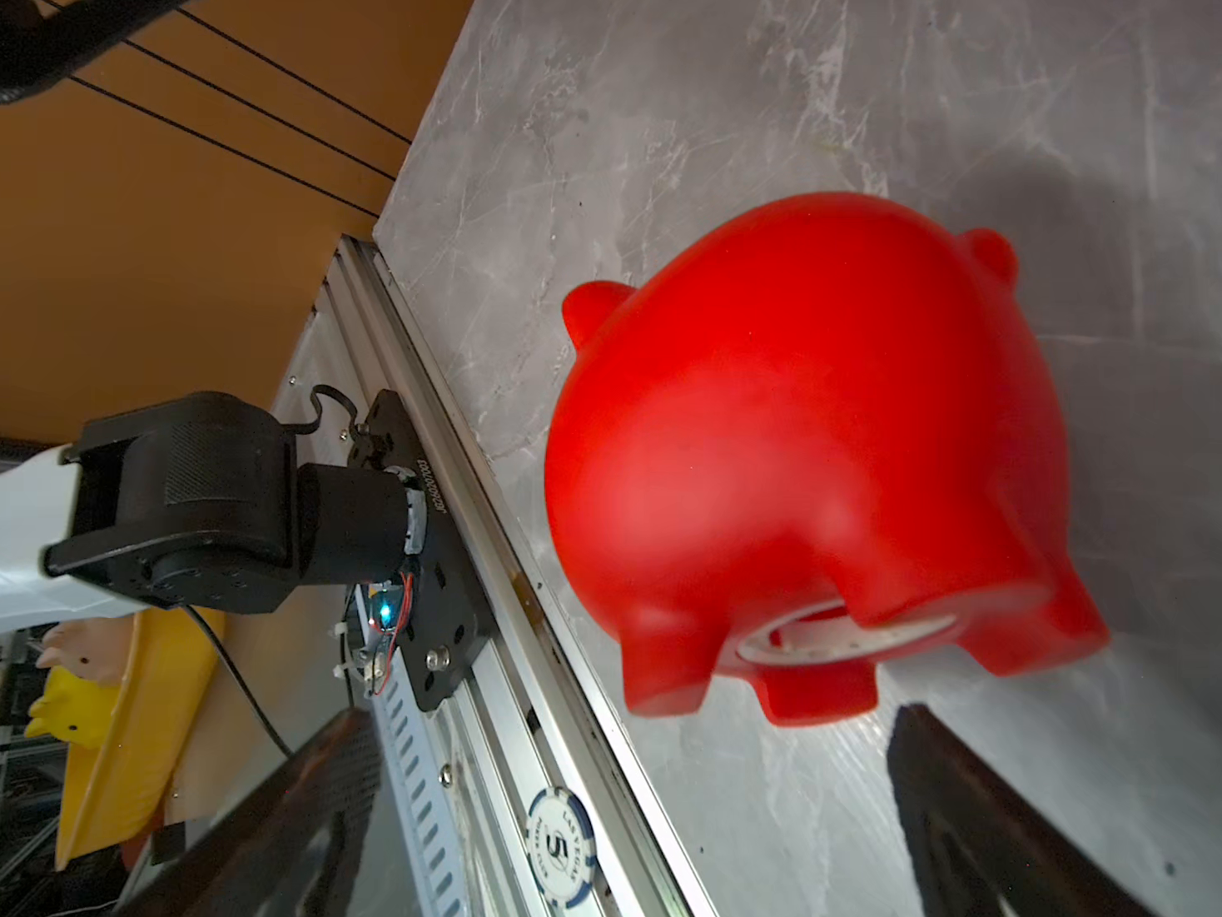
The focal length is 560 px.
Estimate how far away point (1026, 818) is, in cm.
6.9
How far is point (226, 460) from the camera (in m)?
0.25
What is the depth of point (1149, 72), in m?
0.14
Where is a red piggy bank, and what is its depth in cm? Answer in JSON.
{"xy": [808, 450], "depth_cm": 8.7}
